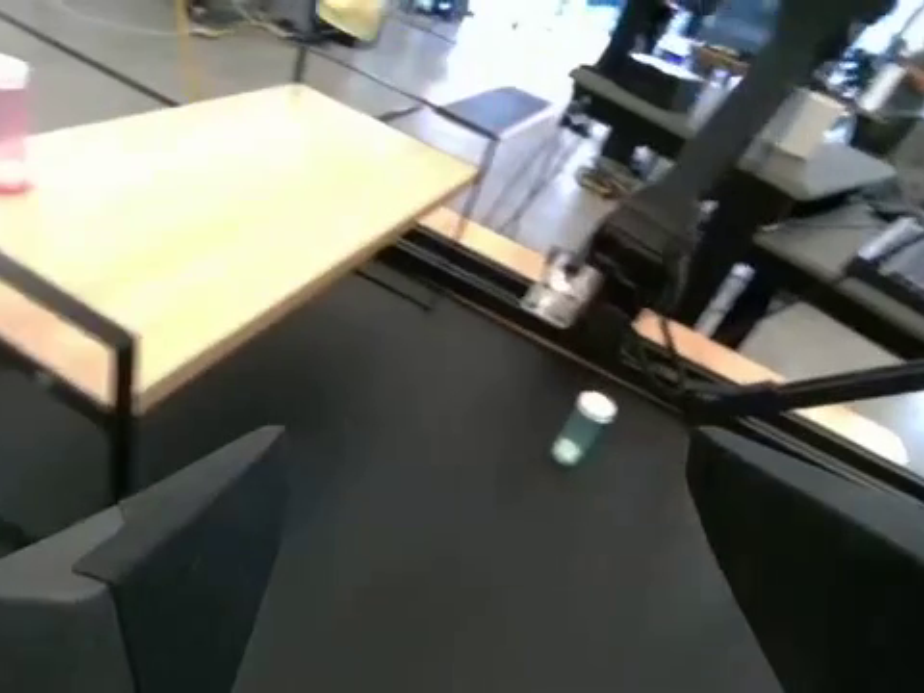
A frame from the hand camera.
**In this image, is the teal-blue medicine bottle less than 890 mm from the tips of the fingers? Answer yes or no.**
yes

